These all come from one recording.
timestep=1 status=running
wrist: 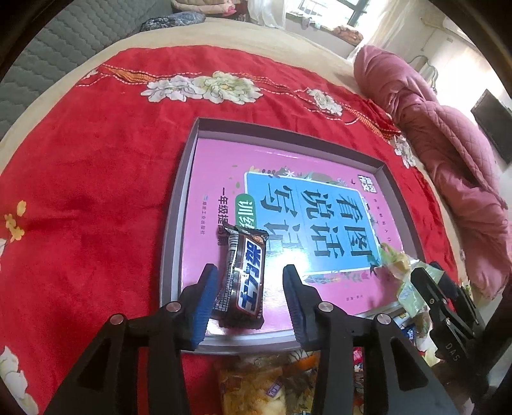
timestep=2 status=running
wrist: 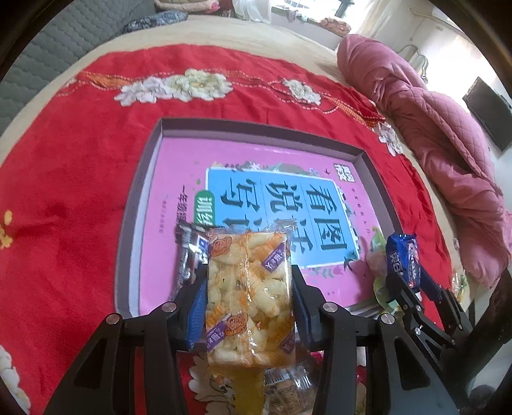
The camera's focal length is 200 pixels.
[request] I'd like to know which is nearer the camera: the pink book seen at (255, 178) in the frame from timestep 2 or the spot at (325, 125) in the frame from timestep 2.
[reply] the pink book seen at (255, 178) in the frame from timestep 2
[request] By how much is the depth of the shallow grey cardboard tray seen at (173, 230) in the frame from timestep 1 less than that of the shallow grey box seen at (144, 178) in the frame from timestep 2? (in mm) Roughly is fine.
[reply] 25 millimeters
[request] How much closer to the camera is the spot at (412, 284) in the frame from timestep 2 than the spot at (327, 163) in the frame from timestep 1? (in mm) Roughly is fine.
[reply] 120 millimeters
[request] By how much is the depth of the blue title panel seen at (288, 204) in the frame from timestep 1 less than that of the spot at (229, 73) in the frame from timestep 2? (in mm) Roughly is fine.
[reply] 117 millimeters
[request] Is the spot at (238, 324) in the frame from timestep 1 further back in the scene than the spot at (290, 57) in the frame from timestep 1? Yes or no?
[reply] no
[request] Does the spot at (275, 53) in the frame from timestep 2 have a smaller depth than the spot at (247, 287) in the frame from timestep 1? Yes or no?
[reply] no
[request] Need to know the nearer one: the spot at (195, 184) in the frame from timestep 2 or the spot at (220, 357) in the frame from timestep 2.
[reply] the spot at (220, 357) in the frame from timestep 2
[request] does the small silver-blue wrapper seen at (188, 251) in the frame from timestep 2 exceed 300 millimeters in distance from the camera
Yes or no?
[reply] no
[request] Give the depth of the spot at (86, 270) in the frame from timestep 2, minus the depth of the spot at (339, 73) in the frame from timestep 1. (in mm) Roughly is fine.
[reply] -528 millimeters
